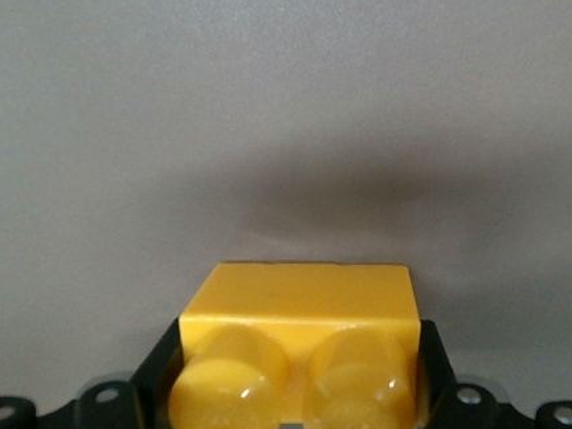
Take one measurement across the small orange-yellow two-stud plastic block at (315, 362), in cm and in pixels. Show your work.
True span ≈ 5.8 cm
Endpoints: (186, 360), (416, 364)
Span in the image = √((416 − 186)² + (364 − 360)²) = 230 px
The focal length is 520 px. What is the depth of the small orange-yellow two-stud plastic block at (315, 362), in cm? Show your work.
Depth = focal length × true span / span in the image = 520 × 5.8 / 230 = 13.1 cm
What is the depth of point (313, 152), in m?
0.161
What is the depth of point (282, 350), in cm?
13.4
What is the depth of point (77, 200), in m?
0.167
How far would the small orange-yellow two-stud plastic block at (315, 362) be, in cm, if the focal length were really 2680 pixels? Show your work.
Depth = focal length × true span / span in the image = 2680 × 5.8 / 230 = 67.6 cm
